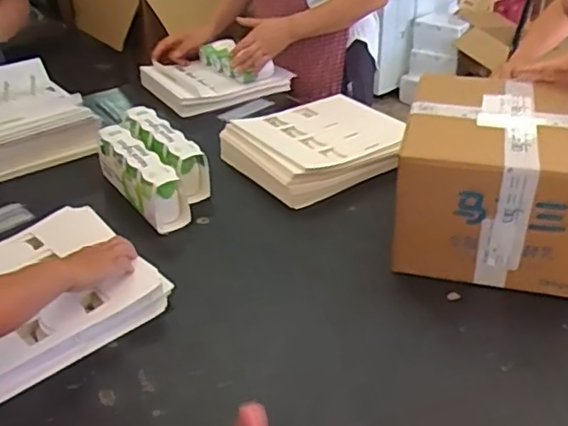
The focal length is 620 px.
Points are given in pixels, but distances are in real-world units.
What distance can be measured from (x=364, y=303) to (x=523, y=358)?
0.775 ft

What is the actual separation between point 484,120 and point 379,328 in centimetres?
36.1

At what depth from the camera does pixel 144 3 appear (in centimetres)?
184.9

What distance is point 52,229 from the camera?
1018mm

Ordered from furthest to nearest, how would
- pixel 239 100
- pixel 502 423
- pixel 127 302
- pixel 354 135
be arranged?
1. pixel 239 100
2. pixel 354 135
3. pixel 127 302
4. pixel 502 423

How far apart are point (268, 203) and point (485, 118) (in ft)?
1.436

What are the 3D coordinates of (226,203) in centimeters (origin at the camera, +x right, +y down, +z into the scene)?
(-10.9, -1.9, 117.9)

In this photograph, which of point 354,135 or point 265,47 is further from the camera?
point 265,47

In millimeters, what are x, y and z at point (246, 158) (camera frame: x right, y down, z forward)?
(-75, -111, 1238)

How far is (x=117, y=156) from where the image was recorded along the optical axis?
1138mm

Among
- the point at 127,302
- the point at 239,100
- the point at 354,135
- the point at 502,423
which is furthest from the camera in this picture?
the point at 239,100

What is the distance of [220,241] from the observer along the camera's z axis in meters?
1.072

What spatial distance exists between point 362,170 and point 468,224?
33.4 centimetres

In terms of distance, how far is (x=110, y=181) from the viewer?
3.955 ft

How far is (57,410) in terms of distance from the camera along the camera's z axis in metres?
0.769

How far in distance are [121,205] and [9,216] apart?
0.199 meters

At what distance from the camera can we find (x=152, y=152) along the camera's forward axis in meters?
1.119

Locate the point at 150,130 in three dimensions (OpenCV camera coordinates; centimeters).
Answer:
(-26.0, -16.0, 119.7)

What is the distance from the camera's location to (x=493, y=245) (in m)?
0.891

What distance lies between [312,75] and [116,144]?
628 millimetres

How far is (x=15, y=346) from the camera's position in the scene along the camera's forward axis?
31.57 inches

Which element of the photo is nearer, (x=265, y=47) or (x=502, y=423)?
(x=502, y=423)

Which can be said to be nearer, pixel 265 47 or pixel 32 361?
pixel 32 361
